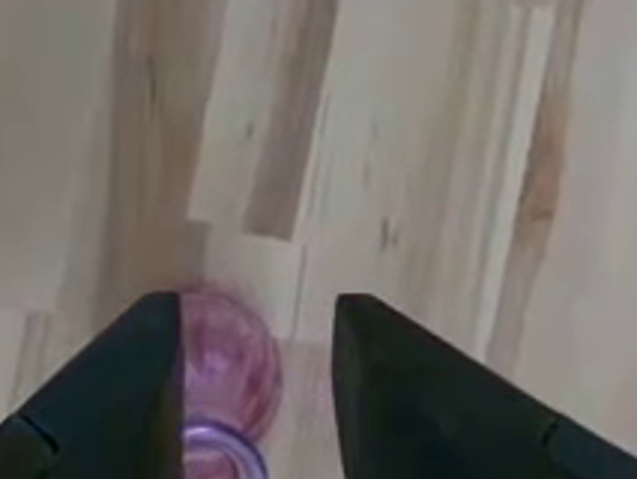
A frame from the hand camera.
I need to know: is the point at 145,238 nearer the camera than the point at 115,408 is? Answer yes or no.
no
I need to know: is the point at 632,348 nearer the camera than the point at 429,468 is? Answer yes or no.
no
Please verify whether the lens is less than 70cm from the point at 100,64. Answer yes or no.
yes
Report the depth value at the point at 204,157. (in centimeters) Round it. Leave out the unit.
39
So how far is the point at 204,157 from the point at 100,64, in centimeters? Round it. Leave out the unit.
6
